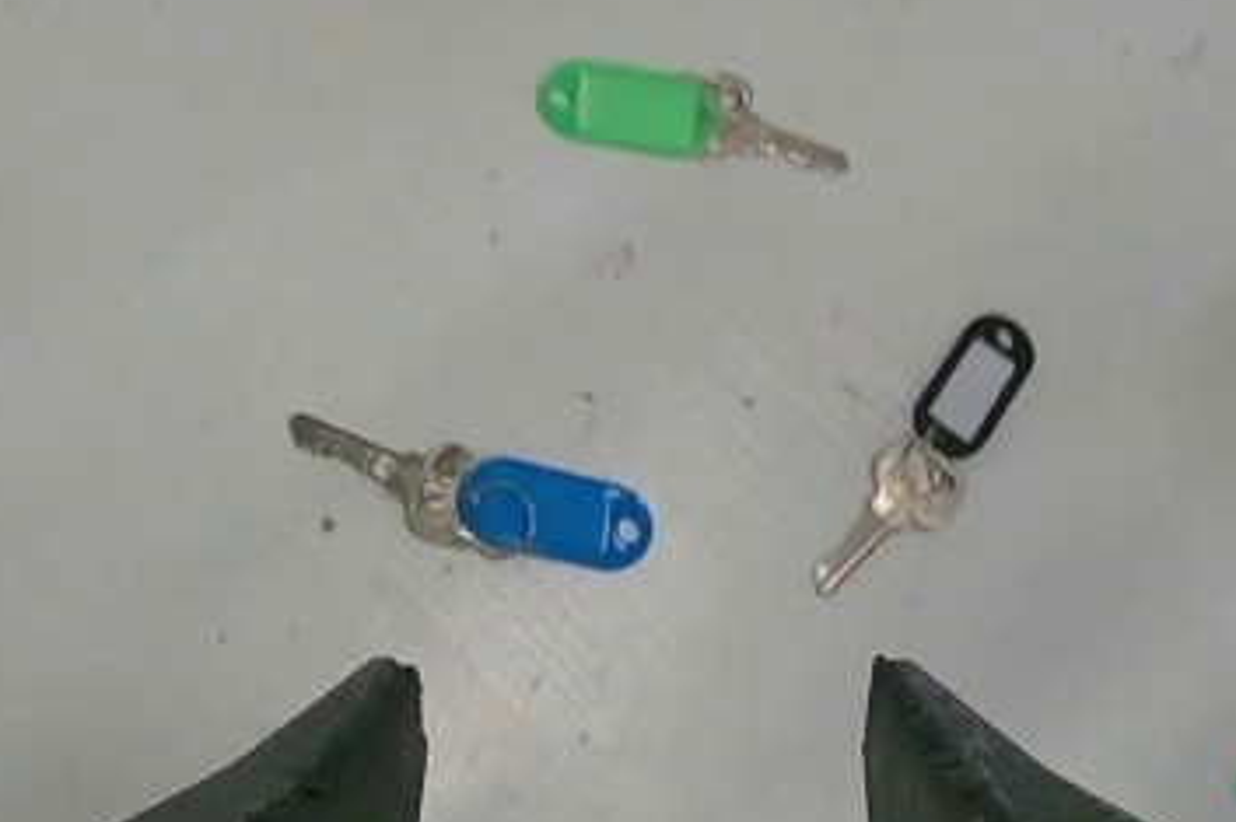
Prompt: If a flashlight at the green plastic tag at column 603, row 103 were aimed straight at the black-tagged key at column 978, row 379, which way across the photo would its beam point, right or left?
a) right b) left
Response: a

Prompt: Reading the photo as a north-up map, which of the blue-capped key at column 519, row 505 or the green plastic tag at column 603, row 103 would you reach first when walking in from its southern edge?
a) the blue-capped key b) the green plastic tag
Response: a

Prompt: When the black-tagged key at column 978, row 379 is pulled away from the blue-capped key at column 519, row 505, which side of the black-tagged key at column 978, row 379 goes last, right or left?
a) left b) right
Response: a

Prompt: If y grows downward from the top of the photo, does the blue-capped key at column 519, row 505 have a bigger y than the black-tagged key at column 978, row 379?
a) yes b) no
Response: a

